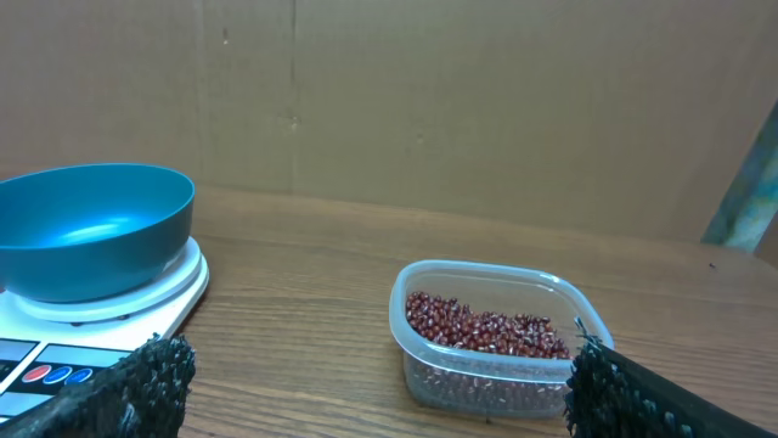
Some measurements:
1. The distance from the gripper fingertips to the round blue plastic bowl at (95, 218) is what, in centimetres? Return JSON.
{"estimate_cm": 43.0}
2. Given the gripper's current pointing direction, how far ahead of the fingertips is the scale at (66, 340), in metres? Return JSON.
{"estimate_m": 0.156}
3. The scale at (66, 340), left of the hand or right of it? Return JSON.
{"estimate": "left"}
